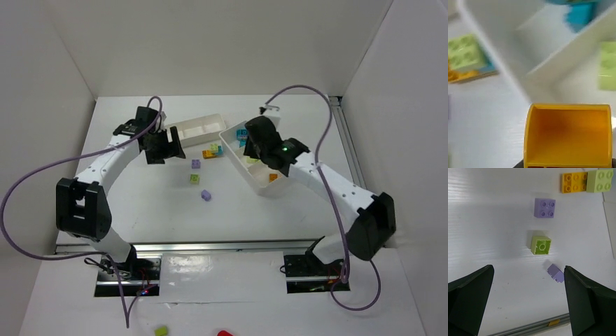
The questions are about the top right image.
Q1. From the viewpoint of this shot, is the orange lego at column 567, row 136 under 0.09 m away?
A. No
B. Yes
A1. A

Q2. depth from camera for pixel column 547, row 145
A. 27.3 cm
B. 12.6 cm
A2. B

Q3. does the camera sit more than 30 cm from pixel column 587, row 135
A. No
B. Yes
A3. A

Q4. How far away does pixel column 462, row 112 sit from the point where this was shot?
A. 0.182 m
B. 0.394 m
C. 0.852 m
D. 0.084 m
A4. B

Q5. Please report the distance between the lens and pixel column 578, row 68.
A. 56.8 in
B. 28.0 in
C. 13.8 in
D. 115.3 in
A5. C

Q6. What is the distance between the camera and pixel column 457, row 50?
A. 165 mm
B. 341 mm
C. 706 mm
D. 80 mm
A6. B

